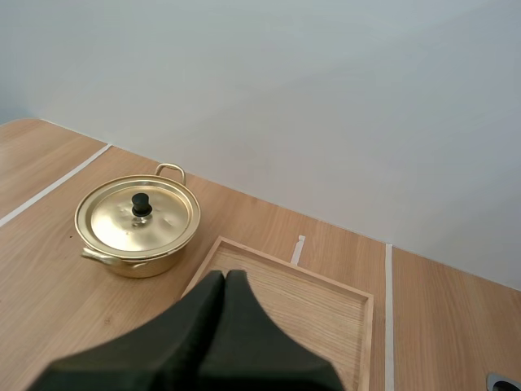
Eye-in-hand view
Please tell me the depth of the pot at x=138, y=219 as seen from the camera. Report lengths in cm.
43.7
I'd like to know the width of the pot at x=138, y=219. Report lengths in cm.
16.0
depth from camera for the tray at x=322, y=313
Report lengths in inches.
18.0
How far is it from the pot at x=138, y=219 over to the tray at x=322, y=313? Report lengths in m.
0.294
